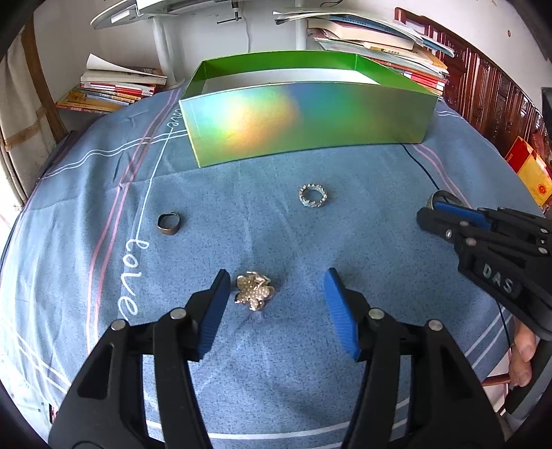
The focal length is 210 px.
From the viewpoint of this photo, the blue cloth at <345, 242> is 14.2 cm away.
The spot at pixel <194, 58> sits 42.7 cm from the camera.
The camera is separated from the spot at pixel <316, 98> by 15.8 cm.
The nearer to the camera, of the spot at pixel <174, 153> and the spot at pixel <229, 282>, is the spot at pixel <229, 282>.
The vector from the blue cloth at <345, 242> to the spot at pixel <245, 299> has a length of 7.7 cm.
The scene depth at the flower brooch at <254, 292> is 11.8 cm.
Of the spot at pixel <245, 299> and the spot at pixel <276, 164>, the one with the larger depth is the spot at pixel <276, 164>.
From the viewpoint of this photo, the spot at pixel <422, 110> is 17.6 cm away.
